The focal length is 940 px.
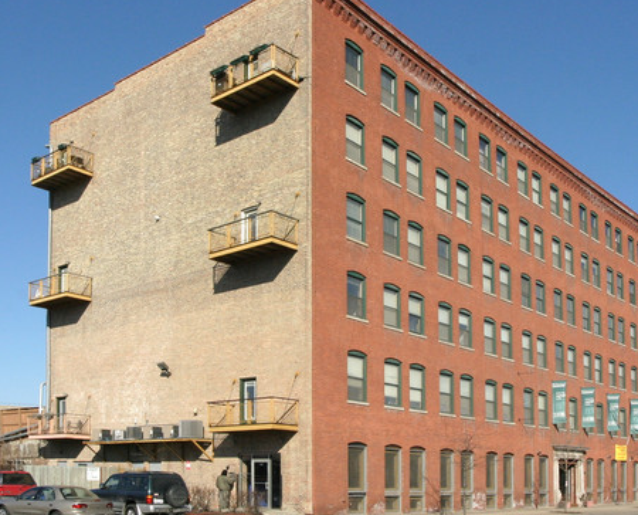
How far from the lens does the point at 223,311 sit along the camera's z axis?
39.8 metres

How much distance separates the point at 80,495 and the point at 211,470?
10345 mm

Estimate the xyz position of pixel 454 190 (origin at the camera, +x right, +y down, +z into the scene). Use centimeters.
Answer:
(680, -335, 4713)

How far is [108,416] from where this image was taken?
45.6 metres

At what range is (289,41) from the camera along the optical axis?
38828 mm

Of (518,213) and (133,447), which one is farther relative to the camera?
(518,213)

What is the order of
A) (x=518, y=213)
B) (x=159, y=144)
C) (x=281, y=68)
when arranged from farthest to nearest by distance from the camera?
(x=518, y=213) → (x=159, y=144) → (x=281, y=68)

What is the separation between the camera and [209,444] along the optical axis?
39075mm

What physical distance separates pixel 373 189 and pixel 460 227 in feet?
26.8

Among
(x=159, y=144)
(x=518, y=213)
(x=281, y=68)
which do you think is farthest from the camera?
(x=518, y=213)

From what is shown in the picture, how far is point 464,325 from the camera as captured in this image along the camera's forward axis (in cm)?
4709

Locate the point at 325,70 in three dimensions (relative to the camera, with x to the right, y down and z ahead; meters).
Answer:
(0.26, -7.66, 38.42)

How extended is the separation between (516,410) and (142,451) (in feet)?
67.6

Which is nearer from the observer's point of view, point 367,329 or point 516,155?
point 367,329

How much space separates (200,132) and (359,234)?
9.03 meters

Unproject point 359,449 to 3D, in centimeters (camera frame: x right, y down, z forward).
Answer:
(163, 767, 3824)

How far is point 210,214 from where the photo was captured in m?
41.3

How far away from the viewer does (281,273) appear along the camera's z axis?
37495 millimetres

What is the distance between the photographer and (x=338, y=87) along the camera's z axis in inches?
1542

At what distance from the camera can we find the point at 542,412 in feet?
179

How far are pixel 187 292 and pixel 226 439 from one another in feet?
22.9

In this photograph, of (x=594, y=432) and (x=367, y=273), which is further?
(x=594, y=432)

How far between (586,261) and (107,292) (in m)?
32.8
